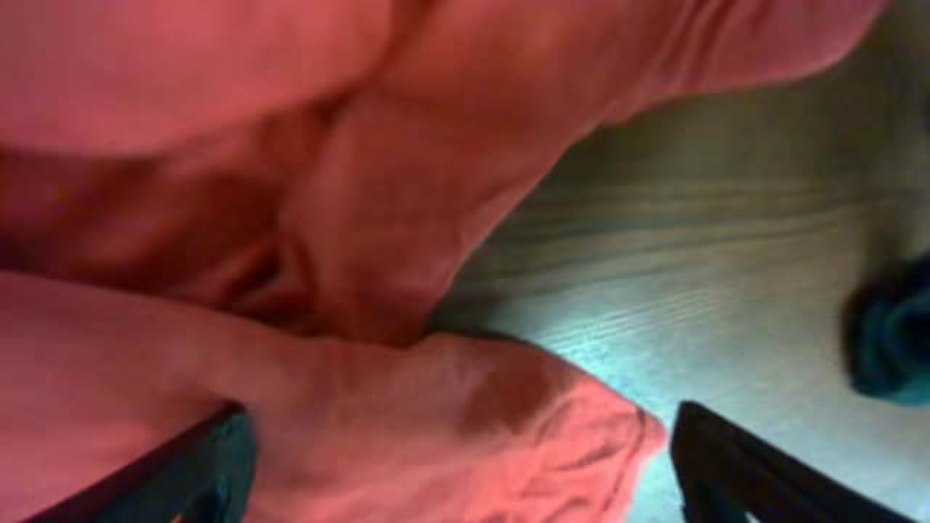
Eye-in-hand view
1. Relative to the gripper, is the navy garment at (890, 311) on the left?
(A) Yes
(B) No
(B)
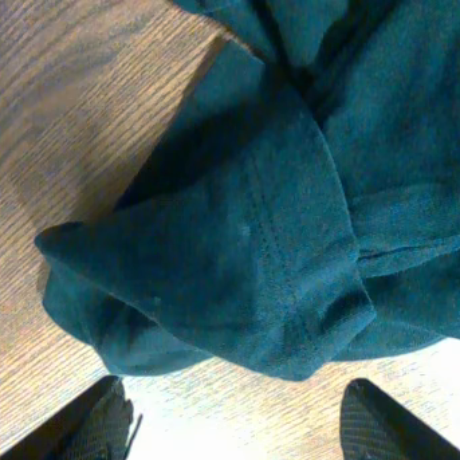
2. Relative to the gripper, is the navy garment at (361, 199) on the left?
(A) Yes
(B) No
(B)
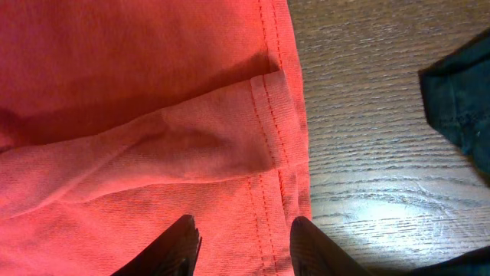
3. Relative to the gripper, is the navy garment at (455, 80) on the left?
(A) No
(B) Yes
(A)
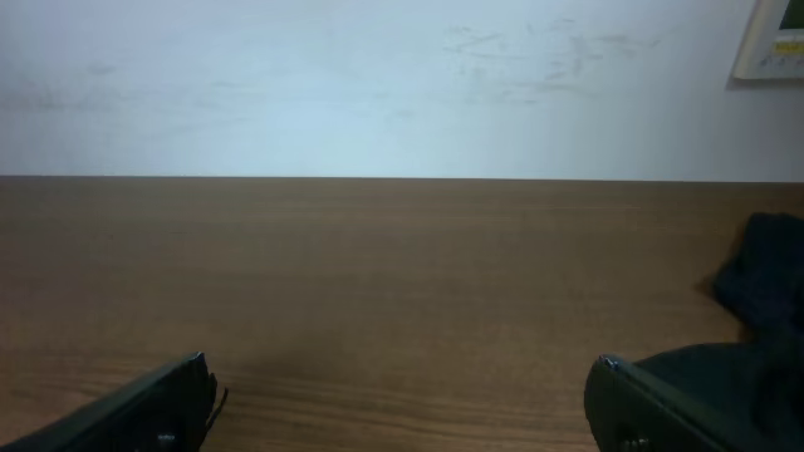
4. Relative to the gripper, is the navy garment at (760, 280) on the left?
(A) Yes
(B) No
(B)
